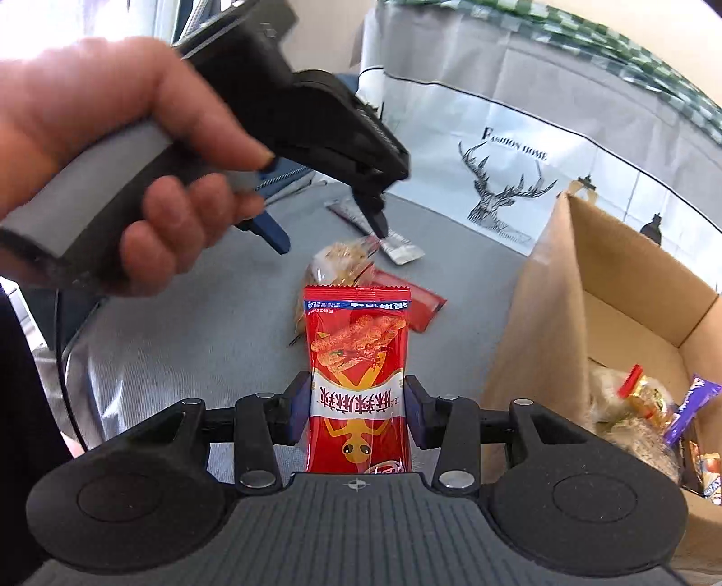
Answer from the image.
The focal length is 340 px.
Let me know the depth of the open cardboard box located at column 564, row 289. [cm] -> It's about 17.0 centimetres away.
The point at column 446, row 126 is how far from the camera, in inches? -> It's about 21.8 inches away.
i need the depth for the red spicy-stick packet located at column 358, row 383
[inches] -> Approximately 4.8 inches.
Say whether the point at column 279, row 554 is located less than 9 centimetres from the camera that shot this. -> yes
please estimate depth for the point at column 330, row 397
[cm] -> I'd estimate 12.2 centimetres.
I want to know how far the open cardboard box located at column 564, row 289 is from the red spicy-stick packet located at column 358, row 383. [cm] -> My estimate is 13.5 centimetres.
